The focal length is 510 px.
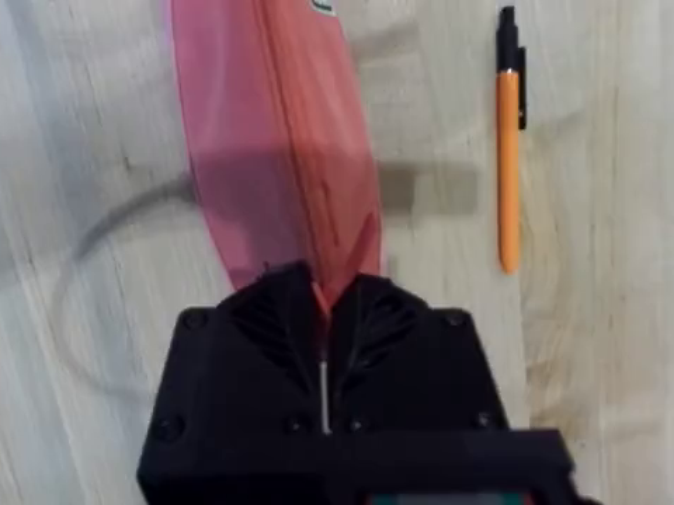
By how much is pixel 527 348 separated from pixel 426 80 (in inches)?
6.84

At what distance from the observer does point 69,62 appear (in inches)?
10.16

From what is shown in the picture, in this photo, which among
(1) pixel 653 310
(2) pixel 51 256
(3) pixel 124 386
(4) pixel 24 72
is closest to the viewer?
(4) pixel 24 72

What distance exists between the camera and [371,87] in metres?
0.278

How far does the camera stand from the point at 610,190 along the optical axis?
306 millimetres

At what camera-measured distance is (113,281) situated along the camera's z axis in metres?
0.285

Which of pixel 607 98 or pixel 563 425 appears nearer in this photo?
pixel 607 98

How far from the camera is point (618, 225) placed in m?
0.312

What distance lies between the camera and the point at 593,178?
304mm

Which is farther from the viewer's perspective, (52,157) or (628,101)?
(628,101)

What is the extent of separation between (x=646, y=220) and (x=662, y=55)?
0.310 ft

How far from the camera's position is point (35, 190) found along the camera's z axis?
0.269 metres

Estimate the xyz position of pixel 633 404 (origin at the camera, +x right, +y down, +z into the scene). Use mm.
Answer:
(193, 99, 341)

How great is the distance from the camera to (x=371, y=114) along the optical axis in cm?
28.1

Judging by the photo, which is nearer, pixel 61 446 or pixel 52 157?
pixel 52 157

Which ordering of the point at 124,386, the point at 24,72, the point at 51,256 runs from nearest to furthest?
the point at 24,72, the point at 51,256, the point at 124,386

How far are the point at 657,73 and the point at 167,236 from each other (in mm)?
291

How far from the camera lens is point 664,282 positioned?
12.76 inches

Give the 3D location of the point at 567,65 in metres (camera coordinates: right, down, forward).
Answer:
(0.128, -0.104, 0.287)

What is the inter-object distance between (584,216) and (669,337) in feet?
0.334

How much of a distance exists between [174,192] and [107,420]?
142 mm

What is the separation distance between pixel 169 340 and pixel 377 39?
0.668 ft

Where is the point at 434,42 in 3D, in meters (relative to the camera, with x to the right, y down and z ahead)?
(0.052, -0.113, 0.277)
